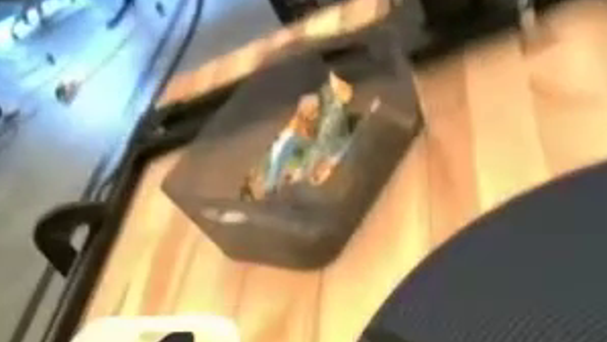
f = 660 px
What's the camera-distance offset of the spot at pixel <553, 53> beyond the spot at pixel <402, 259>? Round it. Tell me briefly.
10 centimetres farther.

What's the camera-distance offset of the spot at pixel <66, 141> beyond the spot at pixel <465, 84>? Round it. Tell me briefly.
276 centimetres farther.

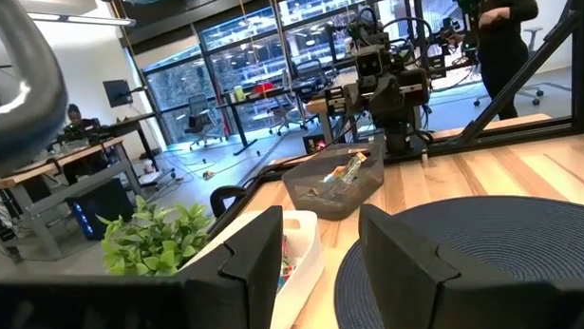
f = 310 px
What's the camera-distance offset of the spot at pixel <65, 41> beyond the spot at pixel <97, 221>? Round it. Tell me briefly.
109 centimetres farther.

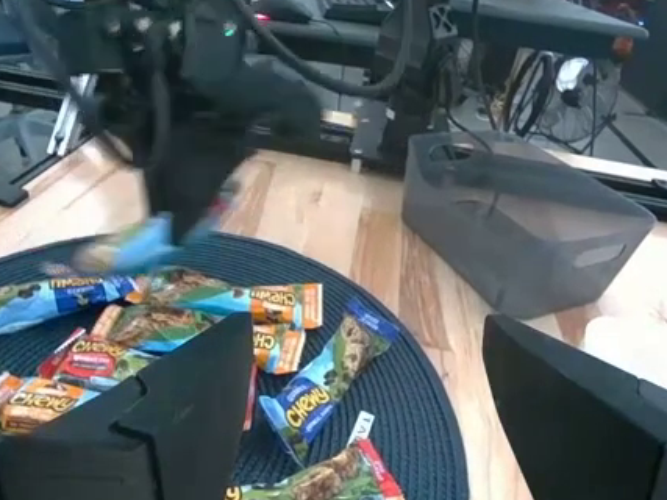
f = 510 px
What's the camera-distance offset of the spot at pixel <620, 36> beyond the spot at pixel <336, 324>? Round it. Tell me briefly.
62 centimetres farther.

